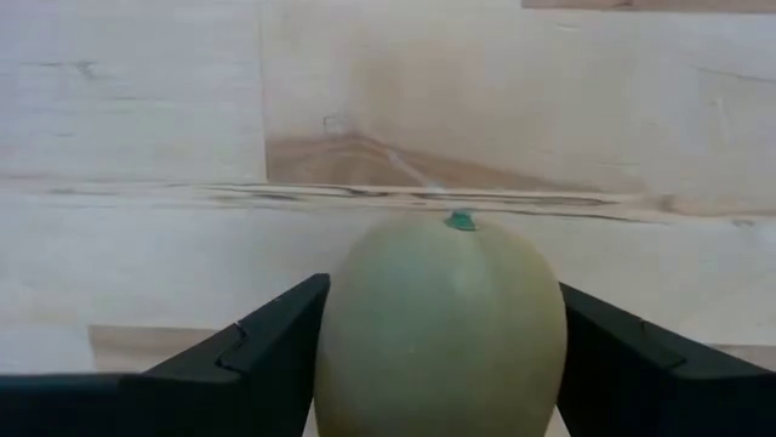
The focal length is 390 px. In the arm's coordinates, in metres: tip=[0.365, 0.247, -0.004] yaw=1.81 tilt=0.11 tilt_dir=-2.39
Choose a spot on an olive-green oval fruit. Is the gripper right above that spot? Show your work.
Olive-green oval fruit: pixel (443, 302)
Spot straight below the gripper: (433, 286)
Offset right in the picture ≈ 0.000 m
Offset up in the picture ≈ 0.013 m, after correcting for the viewing angle (in raw pixels, the point is below the landing spot)
Picture right, in the arm's axes = (cos(yaw), sin(yaw)) = (cos(1.81), sin(1.81)) = (-0.237, 0.972)
Picture up, in the arm's axes = (-sin(yaw), cos(yaw)) = (-0.972, -0.237)
Move = offset right × picture right + offset up × picture up = 0.000 × (-0.237, 0.972) + 0.013 × (-0.972, -0.237) = (-0.013, -0.003) m
New position = tip + move = (0.365, 0.247) + (-0.013, -0.003) = (0.352, 0.244) m
Distance to move = √((-0.013)² + (-0.003)²) = 0.013 m
Lined up (within 0.02 m)? 0.013 < 0.02, so yes
